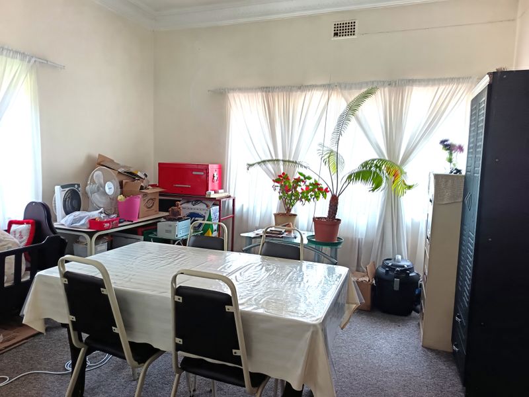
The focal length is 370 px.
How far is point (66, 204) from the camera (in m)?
3.728
